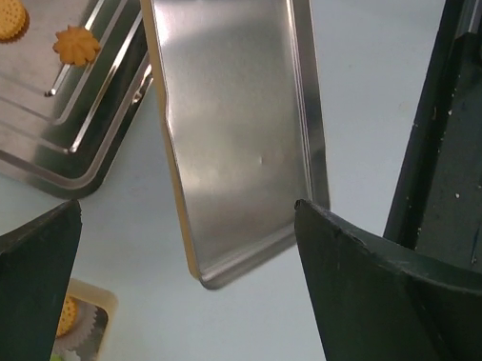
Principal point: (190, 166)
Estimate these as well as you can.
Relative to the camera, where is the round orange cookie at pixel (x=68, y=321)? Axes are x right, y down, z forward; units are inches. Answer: (-4.4, 5.5, 13.3)
